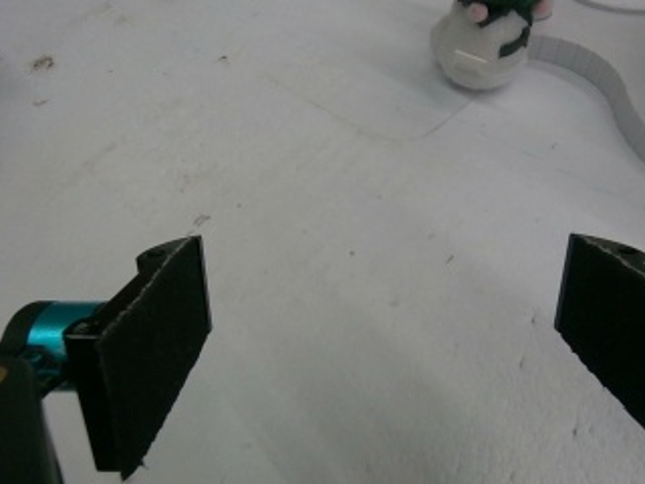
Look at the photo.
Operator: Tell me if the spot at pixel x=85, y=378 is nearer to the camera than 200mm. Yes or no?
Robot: Yes
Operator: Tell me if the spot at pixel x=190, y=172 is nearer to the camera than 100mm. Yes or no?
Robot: No
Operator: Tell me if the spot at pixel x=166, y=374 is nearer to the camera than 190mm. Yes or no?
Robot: Yes
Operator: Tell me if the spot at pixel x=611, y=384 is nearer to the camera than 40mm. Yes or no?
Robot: No
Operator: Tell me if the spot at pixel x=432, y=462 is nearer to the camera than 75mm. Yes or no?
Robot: No
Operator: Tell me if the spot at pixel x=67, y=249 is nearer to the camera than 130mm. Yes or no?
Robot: No
